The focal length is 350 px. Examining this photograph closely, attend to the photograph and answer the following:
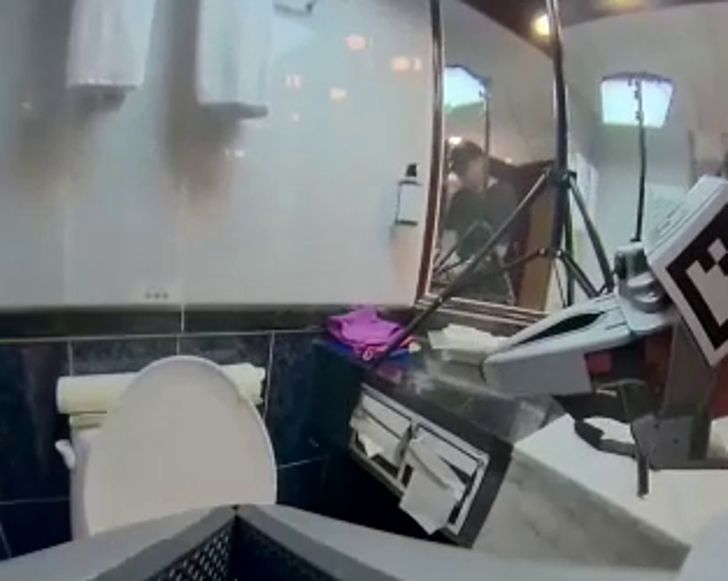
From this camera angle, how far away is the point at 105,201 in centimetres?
53.2

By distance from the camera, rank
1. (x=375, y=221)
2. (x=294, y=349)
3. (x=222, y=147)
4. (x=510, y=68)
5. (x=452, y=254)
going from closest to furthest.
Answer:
(x=222, y=147), (x=294, y=349), (x=375, y=221), (x=452, y=254), (x=510, y=68)

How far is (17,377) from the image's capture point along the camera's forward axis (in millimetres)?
442

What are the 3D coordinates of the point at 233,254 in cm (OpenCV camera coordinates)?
(-27.5, -8.3, 72.5)

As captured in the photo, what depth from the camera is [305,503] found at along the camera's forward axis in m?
1.002

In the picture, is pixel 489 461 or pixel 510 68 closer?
pixel 489 461

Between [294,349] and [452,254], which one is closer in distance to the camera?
[294,349]

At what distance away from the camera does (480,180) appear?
121.3 centimetres

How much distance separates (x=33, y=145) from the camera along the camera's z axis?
16.77 inches

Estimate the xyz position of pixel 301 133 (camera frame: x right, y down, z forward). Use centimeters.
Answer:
(-12.7, -36.8, 79.4)

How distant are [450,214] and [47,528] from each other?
1.430 meters

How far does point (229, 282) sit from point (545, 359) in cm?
64.6

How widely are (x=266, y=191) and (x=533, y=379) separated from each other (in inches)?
26.51

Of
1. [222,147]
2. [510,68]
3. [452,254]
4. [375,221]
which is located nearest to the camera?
[222,147]

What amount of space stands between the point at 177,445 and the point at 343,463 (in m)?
0.691

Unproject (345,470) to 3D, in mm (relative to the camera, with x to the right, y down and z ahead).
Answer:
(-32, 581, 1078)

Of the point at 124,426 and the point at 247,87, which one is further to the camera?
the point at 247,87

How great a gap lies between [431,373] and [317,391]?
0.296 metres

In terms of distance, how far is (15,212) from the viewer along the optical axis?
1.374 ft

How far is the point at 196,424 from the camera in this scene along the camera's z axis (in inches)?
20.49

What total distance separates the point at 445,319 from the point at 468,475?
58.8cm

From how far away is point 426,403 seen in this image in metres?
0.646

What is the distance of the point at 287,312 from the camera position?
0.836m
